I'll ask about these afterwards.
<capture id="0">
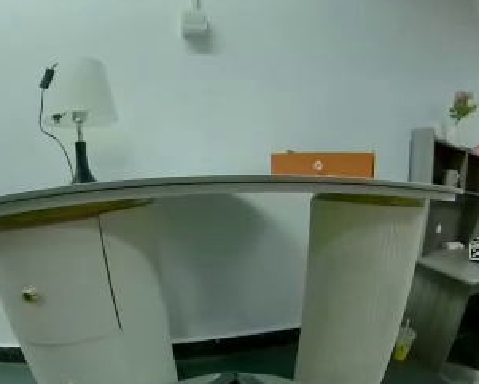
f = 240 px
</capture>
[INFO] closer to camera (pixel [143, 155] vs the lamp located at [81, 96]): lamp located at [81, 96]
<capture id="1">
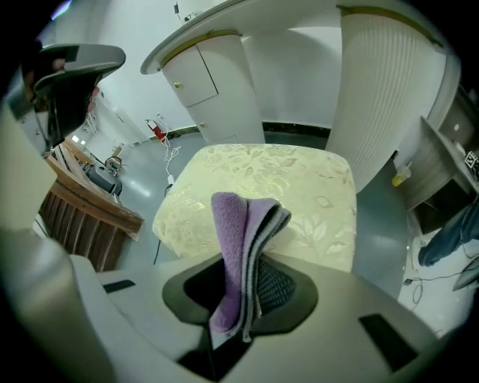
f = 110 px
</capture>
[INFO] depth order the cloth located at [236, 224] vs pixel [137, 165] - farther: pixel [137, 165]
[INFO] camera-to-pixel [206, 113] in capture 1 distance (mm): 450
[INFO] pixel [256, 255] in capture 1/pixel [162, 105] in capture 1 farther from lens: pixel [162, 105] in capture 1
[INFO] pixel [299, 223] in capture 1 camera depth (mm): 117
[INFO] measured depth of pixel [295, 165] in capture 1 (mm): 156
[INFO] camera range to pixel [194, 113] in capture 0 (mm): 875
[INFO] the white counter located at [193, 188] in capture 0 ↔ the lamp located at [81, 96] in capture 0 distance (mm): 492
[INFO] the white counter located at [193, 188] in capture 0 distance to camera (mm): 348
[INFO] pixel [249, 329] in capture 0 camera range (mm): 930
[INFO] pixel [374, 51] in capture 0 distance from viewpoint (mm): 1018
